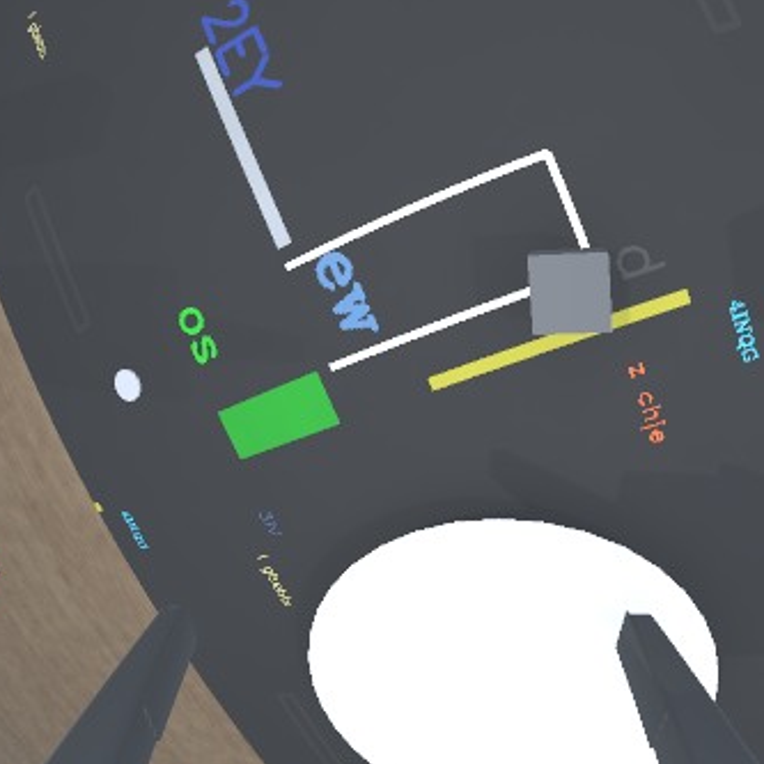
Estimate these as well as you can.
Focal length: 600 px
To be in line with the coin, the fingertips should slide 16 centimeters left.
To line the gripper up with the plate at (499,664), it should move 5 centimeters right and 16 centimeters down.
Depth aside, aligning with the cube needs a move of 6 centimeters right and 5 centimeters up.
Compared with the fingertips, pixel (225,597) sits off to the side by 12 centimeters left.
